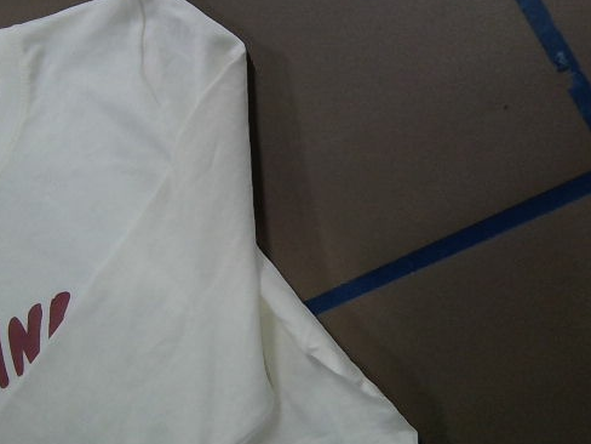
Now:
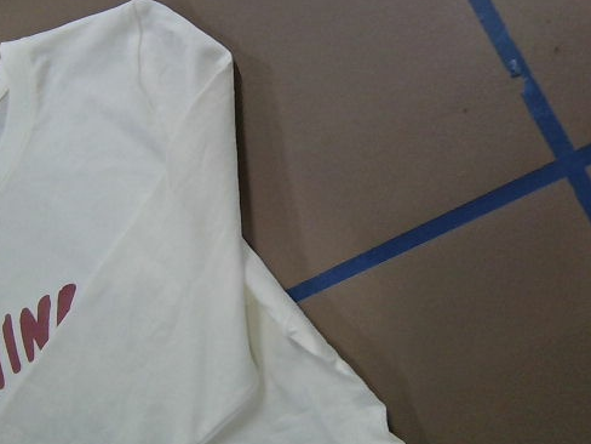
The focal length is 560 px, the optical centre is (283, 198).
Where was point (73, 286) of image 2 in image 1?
[67, 295]
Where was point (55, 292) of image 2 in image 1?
[47, 301]
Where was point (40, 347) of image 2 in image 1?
[30, 360]
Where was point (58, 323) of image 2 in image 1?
[50, 334]
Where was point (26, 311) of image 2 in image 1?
[14, 321]
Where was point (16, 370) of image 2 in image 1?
[3, 385]
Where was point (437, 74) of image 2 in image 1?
[475, 67]
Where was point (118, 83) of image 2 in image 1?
[118, 74]
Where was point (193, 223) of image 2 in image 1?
[201, 228]
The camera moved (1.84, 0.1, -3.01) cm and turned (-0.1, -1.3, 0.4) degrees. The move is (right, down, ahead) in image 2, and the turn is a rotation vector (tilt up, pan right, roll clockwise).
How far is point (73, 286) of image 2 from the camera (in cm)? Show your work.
Match in image 1: (67, 295)
Lens distortion: small
With the camera's turn undone = (67, 295) rotated by (0.1, 1.3, -0.4) degrees = (82, 295)
Shift in x = 82 - 73 = 9 px, too small to triangulate
Estimated depth ≈ 42.3 cm
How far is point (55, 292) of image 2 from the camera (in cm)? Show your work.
Match in image 1: (47, 301)
Lens distortion: small
With the camera's turn undone = (47, 301) rotated by (0.1, 1.3, -0.4) degrees = (63, 301)
Shift in y = 301 - 292 = 9 px, too small to triangulate
Estimated depth ≈ 43.0 cm
